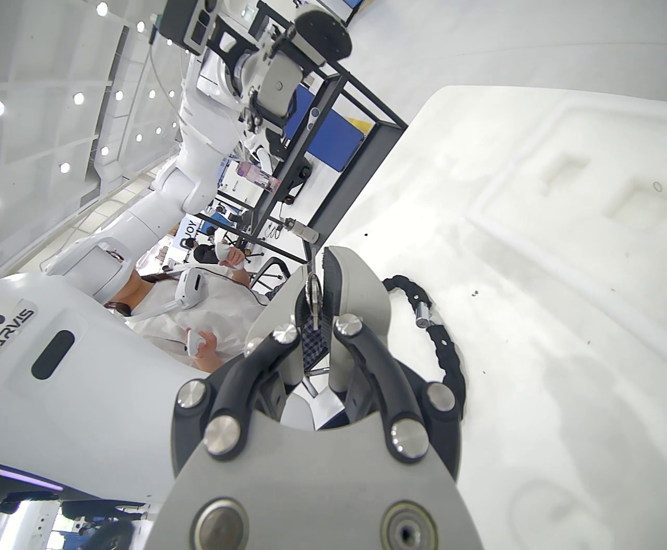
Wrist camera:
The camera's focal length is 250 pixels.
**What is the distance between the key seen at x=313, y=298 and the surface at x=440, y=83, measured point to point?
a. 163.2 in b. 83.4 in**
b

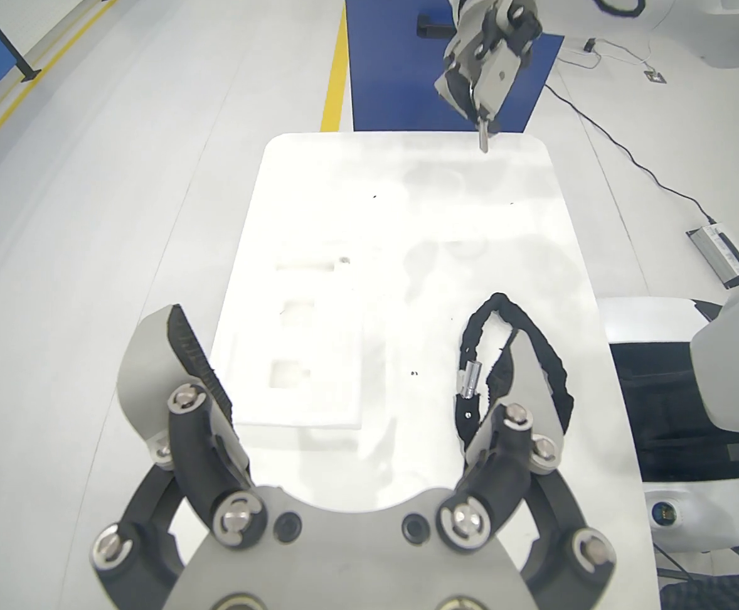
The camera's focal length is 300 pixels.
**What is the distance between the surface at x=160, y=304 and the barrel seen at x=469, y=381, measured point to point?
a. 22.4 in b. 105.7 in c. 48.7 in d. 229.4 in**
c

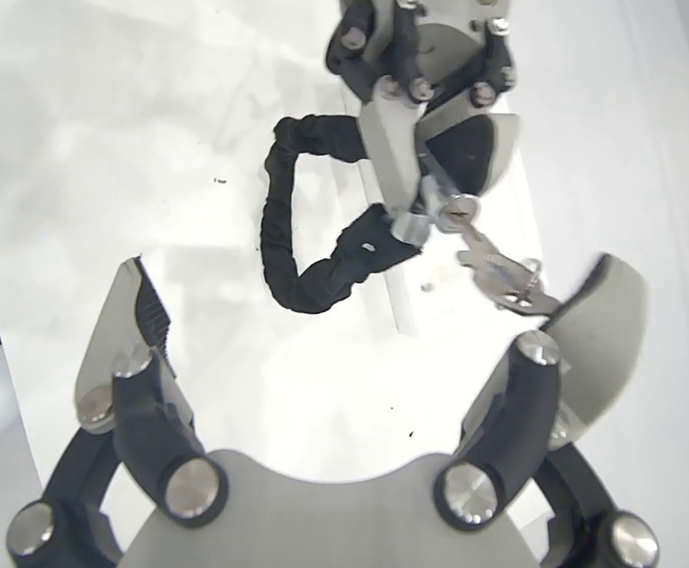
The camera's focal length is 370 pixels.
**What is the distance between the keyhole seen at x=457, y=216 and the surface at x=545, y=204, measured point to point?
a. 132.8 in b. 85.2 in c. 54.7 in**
c

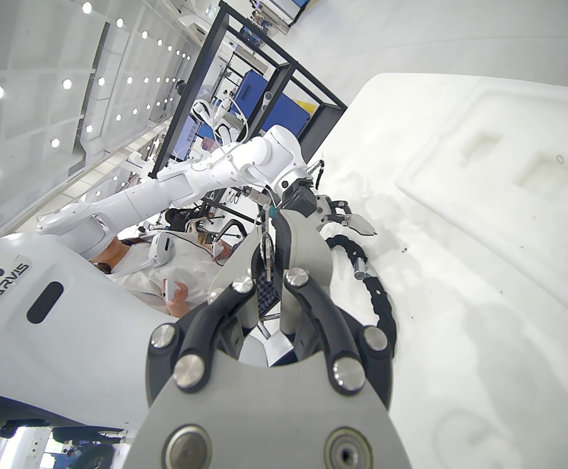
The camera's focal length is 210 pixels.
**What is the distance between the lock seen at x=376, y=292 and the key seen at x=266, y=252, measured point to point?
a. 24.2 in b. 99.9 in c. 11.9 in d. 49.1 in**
c

